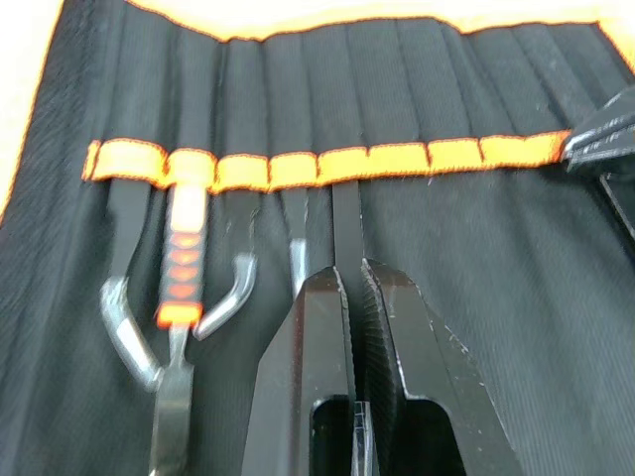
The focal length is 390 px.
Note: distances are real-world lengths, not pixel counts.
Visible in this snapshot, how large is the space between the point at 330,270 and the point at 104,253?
0.203 feet

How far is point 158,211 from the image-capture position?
109 mm

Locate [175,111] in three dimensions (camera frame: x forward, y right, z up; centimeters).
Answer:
(12.7, -4.7, 4.1)

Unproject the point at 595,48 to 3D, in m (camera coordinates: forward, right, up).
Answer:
(0.154, 0.112, 0.076)

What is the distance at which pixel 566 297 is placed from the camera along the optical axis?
0.362 ft

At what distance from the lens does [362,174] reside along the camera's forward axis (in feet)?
0.396

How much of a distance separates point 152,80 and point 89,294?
0.073 metres

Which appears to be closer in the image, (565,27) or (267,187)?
(267,187)

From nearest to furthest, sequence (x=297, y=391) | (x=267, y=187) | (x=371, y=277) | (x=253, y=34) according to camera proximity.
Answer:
(x=297, y=391) → (x=371, y=277) → (x=267, y=187) → (x=253, y=34)

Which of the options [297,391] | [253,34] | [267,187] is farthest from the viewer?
[253,34]

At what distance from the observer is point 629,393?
98 millimetres

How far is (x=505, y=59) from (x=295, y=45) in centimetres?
8.2

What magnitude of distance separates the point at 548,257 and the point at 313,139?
0.267ft

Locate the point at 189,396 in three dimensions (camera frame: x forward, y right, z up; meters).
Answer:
(0.086, -0.029, -0.035)

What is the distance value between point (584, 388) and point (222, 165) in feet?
0.385

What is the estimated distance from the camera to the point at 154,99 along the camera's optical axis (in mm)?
125

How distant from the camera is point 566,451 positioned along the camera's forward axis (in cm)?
9.4

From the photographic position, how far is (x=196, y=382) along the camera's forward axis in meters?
0.091

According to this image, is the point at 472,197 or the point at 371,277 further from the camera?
the point at 472,197

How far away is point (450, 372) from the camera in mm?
60

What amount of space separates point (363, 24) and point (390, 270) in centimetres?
11.5

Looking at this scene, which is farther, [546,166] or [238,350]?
[546,166]

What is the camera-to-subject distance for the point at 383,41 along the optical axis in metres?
0.150
